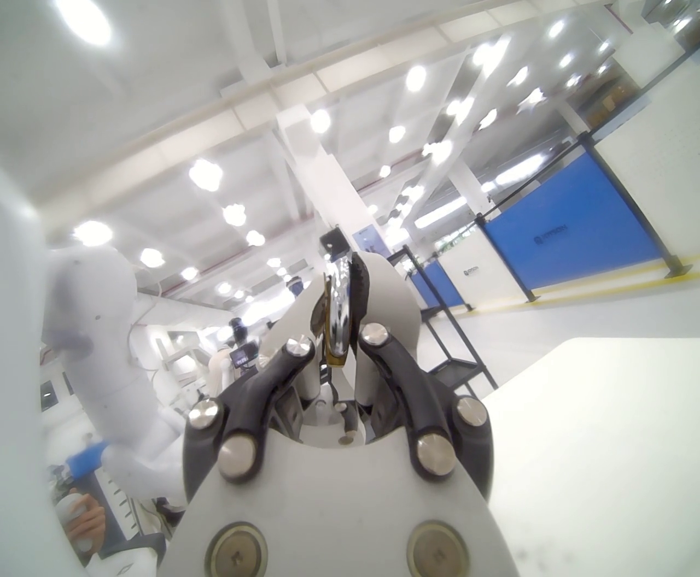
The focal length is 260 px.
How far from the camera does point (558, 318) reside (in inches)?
82.26

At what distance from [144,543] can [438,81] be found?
18.934 ft

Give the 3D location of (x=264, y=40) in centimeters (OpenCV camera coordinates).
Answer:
(-99.7, -272.8, 288.1)

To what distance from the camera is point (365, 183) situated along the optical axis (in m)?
5.788

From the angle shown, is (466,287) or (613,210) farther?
(466,287)

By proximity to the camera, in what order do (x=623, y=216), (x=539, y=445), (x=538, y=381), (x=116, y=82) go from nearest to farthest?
(x=539, y=445) < (x=538, y=381) < (x=623, y=216) < (x=116, y=82)

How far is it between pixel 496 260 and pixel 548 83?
500.4 centimetres

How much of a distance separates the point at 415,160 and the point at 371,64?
2.807 meters

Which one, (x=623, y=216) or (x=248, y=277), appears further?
(x=248, y=277)

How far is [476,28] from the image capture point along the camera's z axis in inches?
135.33

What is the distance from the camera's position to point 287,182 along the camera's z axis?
4629 millimetres

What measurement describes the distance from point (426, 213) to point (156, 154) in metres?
5.677

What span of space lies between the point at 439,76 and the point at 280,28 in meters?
2.686

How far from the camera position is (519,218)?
7.865ft

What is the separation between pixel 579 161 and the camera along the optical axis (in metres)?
1.787

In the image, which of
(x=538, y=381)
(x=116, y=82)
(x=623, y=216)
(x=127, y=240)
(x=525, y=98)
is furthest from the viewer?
(x=525, y=98)

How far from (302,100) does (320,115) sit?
48.2 cm

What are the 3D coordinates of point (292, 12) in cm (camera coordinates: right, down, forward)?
(-64.8, -291.5, 272.9)

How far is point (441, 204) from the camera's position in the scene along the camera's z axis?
6632mm

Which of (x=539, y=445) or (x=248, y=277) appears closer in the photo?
(x=539, y=445)

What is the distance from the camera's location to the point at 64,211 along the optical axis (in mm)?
2791

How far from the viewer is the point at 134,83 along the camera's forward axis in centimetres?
254.2

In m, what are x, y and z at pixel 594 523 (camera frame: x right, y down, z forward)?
(0.245, 0.248, 0.229)
